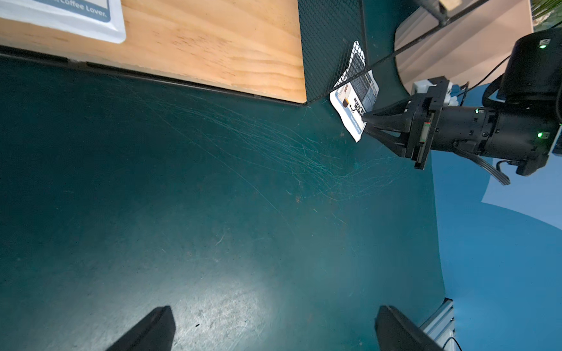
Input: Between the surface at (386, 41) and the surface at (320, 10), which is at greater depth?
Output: The surface at (386, 41)
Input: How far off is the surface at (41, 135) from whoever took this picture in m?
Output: Approximately 0.139 m
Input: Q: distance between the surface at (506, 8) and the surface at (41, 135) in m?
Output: Approximately 0.523 m
